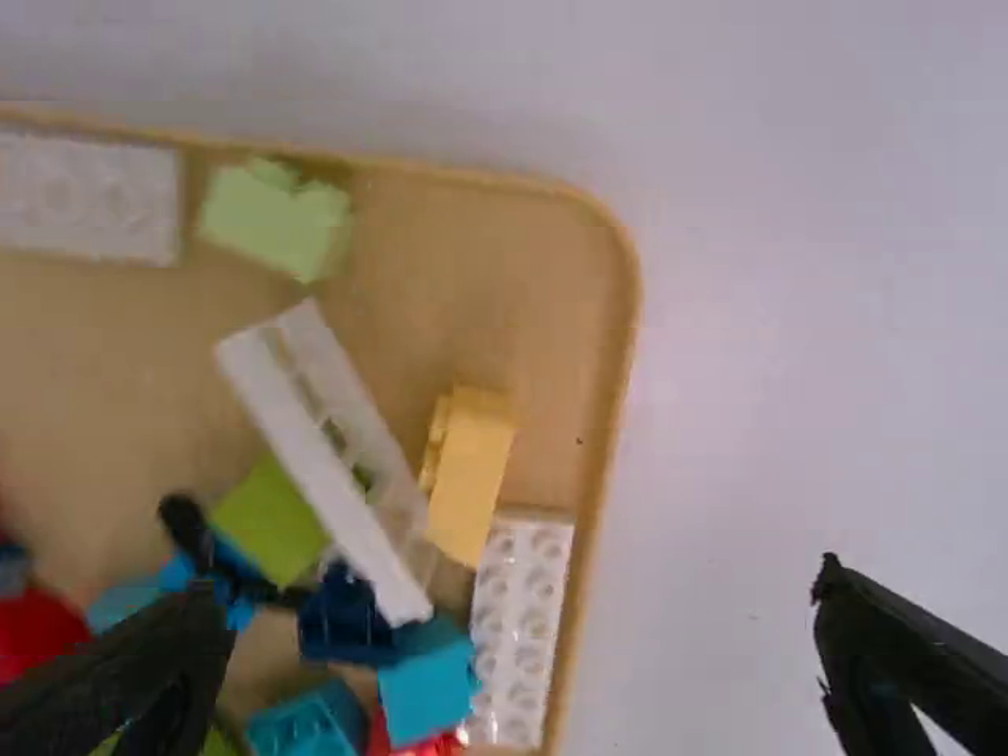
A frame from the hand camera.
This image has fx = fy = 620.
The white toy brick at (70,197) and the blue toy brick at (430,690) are 19 centimeters apart.
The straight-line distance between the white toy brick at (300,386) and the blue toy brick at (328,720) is 12 centimeters.
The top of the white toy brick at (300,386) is 4 centimeters above the table.
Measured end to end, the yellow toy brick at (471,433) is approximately 5 centimeters.
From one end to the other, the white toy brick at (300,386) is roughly 9 centimeters.
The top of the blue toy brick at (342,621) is 4 centimeters above the table.
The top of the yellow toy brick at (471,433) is 3 centimeters above the table.
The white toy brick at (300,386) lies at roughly 18 centimeters from the camera.
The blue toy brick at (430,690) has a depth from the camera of 21 centimeters.
